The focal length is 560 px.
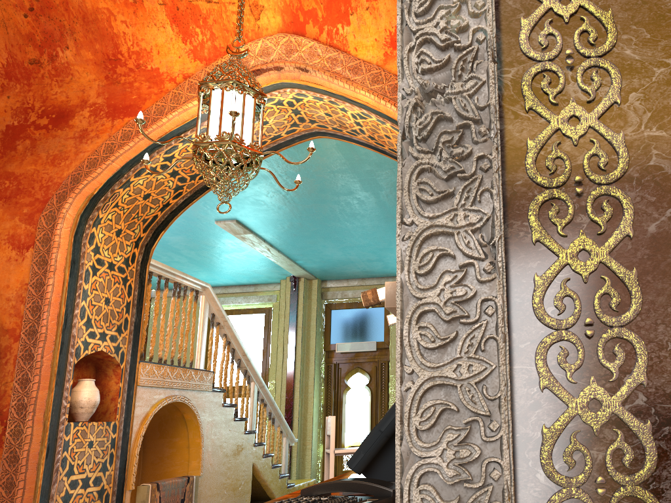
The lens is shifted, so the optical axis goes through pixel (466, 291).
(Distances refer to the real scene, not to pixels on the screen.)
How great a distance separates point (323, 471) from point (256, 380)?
4179 millimetres

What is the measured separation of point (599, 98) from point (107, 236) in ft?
18.3

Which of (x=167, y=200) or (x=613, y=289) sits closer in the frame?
(x=613, y=289)

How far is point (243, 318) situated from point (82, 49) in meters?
8.46

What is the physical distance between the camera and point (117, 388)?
553 cm

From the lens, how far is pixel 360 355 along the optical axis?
498 inches

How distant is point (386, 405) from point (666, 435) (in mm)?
11503

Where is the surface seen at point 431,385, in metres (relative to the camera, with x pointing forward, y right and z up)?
(1.15, -0.08, -0.19)

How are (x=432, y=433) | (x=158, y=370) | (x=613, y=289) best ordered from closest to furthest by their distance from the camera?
(x=432, y=433) → (x=613, y=289) → (x=158, y=370)

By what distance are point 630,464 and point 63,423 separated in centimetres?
532

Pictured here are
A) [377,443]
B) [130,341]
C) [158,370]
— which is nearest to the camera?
[377,443]

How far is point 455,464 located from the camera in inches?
43.8

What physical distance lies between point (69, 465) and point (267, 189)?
415 centimetres

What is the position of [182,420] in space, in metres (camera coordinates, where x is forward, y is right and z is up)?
(6.91, -3.53, -1.59)

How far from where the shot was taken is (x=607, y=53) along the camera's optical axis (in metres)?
1.42

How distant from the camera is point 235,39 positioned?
421 cm

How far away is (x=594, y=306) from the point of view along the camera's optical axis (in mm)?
1271

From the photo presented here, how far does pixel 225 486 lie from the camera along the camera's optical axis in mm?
7510

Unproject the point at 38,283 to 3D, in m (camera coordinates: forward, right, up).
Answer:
(4.85, -3.75, 0.07)

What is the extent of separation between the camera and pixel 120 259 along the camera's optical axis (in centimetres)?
562

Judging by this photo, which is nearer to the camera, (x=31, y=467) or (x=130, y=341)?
(x=31, y=467)

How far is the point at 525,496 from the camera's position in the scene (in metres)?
1.20

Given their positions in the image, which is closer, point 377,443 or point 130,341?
point 377,443
